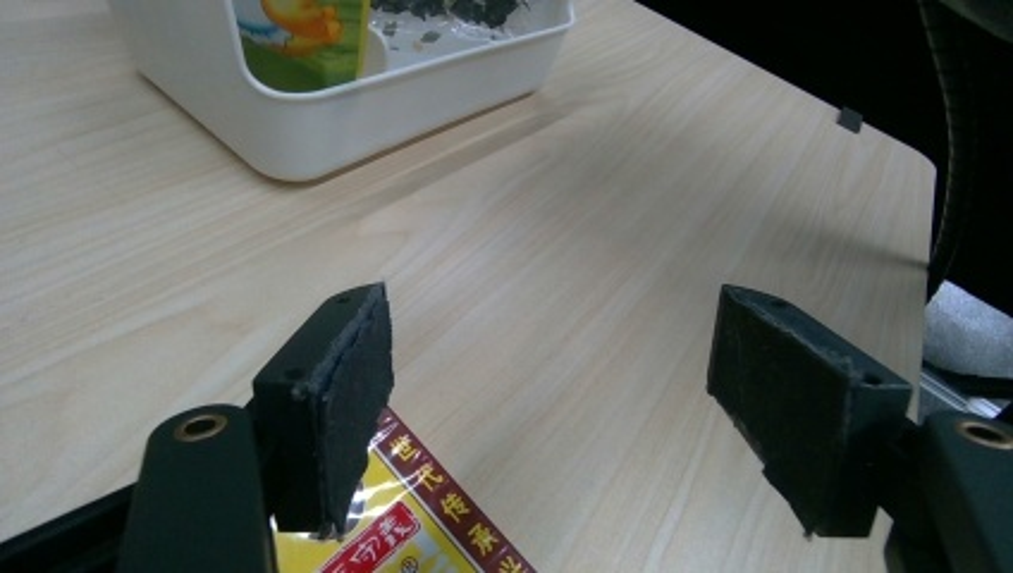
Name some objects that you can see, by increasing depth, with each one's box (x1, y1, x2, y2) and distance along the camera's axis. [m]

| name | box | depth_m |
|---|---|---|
| green and yellow packet | [232, 0, 370, 93] | 0.197 |
| white plastic bin | [110, 0, 573, 181] | 0.203 |

